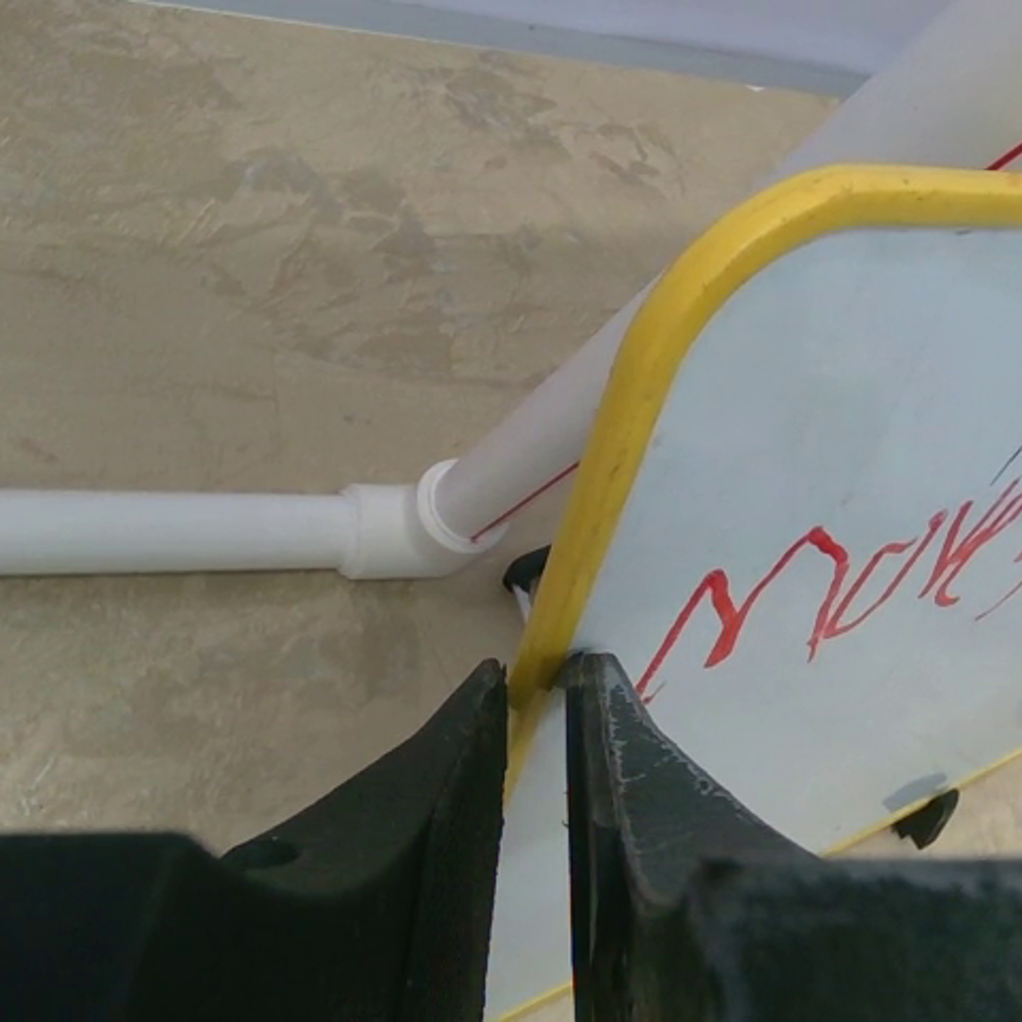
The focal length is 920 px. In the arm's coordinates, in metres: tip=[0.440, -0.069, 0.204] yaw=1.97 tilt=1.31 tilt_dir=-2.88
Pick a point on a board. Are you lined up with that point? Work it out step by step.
Board: at (918, 384)
Spot straight below the gripper: (550, 668)
Error right in the image ≈ 0.041 m
Error up in the image ≈ 0.040 m
Image right, in the arm's axes = (cos(yaw), sin(yaw)) = (cos(1.97), sin(1.97)) = (-0.389, 0.921)
Image up, in the arm's axes = (-sin(yaw), cos(yaw)) = (-0.921, -0.389)
Move = error right × image right + error up × image up = 0.041 × (-0.389, 0.921) + 0.040 × (-0.921, -0.389) = (-0.053, 0.022) m
Target = tip + move = (0.440, -0.069) + (-0.053, 0.022) = (0.387, -0.047) m
Distance to move = √((-0.053)² + 0.022²) = 0.057 m
Lined up (within 0.02 m)? 0.057 ≥ 0.02, so no
